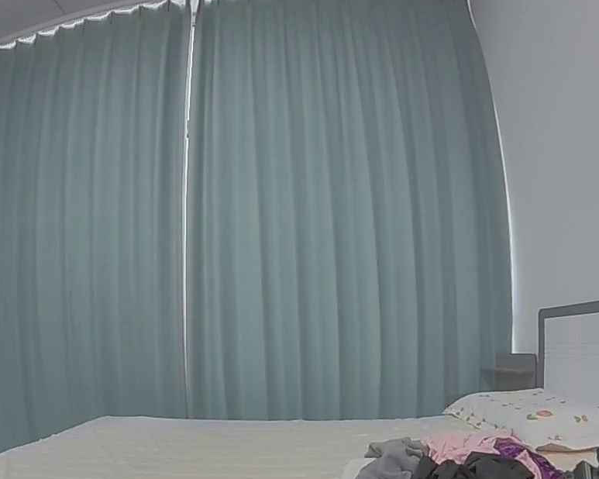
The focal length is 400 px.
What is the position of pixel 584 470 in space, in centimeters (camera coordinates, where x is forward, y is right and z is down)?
(44.1, 42.1, 29.6)

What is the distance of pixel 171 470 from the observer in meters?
0.82

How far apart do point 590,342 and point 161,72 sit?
8.214 feet

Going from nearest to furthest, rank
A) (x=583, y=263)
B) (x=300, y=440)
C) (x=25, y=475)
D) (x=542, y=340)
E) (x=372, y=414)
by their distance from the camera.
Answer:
(x=25, y=475) → (x=300, y=440) → (x=583, y=263) → (x=542, y=340) → (x=372, y=414)

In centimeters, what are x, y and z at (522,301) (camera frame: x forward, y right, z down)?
(187.1, 111.6, 25.6)

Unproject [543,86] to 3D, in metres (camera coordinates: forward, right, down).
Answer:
(1.711, 1.086, -0.746)

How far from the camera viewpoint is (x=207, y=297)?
1.99 meters

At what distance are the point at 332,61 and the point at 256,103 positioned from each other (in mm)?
494

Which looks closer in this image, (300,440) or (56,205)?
(300,440)

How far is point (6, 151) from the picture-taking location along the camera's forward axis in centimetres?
225.2

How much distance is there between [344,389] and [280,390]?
322 millimetres

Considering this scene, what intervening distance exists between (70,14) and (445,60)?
2364 millimetres

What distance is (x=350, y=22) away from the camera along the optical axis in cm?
238.6

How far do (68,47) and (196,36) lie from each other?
878 millimetres

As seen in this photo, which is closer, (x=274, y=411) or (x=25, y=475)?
(x=25, y=475)

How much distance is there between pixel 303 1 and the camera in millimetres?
2432

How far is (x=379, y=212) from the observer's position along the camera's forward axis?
2.09m

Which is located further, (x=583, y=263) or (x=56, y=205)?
(x=56, y=205)

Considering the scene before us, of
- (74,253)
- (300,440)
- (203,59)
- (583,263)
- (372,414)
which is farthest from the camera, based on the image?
(203,59)

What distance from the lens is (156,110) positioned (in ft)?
7.41

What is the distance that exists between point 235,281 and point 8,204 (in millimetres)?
1533

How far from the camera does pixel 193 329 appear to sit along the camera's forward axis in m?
1.95

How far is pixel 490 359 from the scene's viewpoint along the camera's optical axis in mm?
1928
